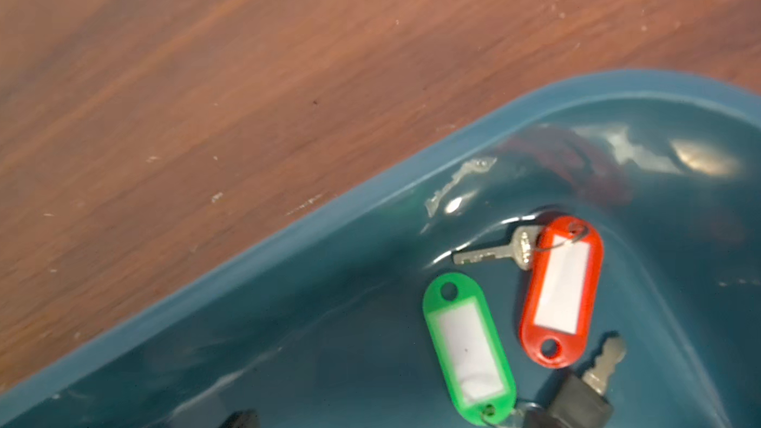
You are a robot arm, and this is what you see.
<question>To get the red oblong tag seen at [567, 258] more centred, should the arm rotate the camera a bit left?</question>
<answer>no</answer>
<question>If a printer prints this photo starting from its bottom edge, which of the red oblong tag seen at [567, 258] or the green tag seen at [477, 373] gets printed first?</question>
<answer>the green tag</answer>
